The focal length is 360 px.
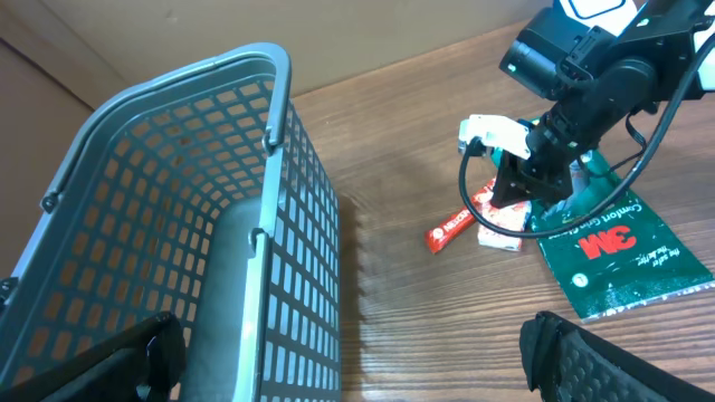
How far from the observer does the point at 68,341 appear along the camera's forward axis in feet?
1.266

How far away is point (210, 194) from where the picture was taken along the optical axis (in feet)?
2.073

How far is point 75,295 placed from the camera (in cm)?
40.1

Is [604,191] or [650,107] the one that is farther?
[604,191]

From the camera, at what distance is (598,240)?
1.437 feet

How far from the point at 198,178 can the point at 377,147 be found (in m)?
0.307

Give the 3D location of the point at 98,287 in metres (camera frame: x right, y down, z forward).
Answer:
(-0.312, 0.102, 0.431)

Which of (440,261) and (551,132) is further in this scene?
(440,261)

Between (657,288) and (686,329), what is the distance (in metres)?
0.047

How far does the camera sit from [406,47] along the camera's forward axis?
723 mm

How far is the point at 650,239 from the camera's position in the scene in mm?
417

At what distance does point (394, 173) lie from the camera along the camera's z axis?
0.608 m

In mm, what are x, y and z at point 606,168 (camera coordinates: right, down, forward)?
(333, -47, 483)

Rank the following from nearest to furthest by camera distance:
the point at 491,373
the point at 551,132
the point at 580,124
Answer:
the point at 580,124
the point at 551,132
the point at 491,373

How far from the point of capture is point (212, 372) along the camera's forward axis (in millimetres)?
518

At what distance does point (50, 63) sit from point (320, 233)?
574 millimetres

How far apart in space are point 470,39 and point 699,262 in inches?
20.55

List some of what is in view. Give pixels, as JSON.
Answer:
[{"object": "grey mesh basket", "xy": [168, 179]}]
